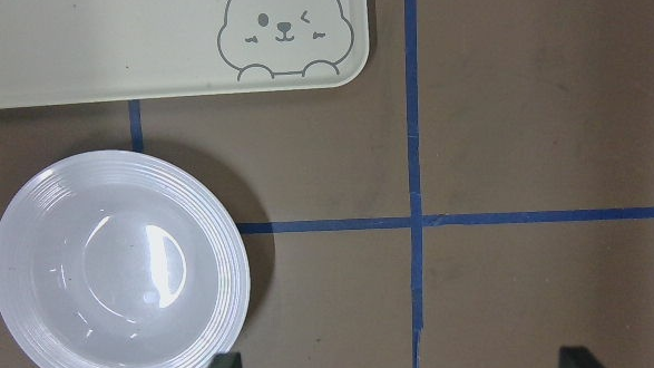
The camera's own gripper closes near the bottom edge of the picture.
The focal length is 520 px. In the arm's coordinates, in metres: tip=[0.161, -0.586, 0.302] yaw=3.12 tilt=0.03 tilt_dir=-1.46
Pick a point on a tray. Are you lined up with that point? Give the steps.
Tray: at (129, 1)
Spot straight below the gripper: (374, 210)
Gap right in the image ≈ -0.204 m
Gap up in the image ≈ 0.187 m
Image right, in the arm's axes = (cos(yaw), sin(yaw)) = (cos(3.12), sin(3.12)) = (-1.000, 0.022)
Image up, in the arm's axes = (-sin(yaw), cos(yaw)) = (-0.022, -1.000)
Move = gap right × image right + gap up × image up = -0.204 × (-1.000, 0.022) + 0.187 × (-0.022, -1.000) = (0.200, -0.191) m
Target = tip + move = (0.161, -0.586) + (0.200, -0.191) = (0.361, -0.777) m
Length of the move = √(0.200² + (-0.191)²) = 0.277 m
Lined up (within 0.02 m)? 0.277 ≥ 0.02, so no
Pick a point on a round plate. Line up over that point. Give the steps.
Round plate: at (125, 274)
Spot straight below the gripper: (374, 210)
Gap right in the image ≈ -0.230 m
Gap up in the image ≈ -0.053 m
Image right, in the arm's axes = (cos(yaw), sin(yaw)) = (cos(3.12), sin(3.12)) = (-1.000, 0.022)
Image up, in the arm's axes = (-sin(yaw), cos(yaw)) = (-0.022, -1.000)
Move = gap right × image right + gap up × image up = -0.230 × (-1.000, 0.022) + (-0.053) × (-0.022, -1.000) = (0.231, 0.048) m
Target = tip + move = (0.161, -0.586) + (0.231, 0.048) = (0.392, -0.538) m
Length of the move = √(0.231² + 0.048²) = 0.236 m
Already lined up (within 0.02 m)? 0.236 ≥ 0.02, so no
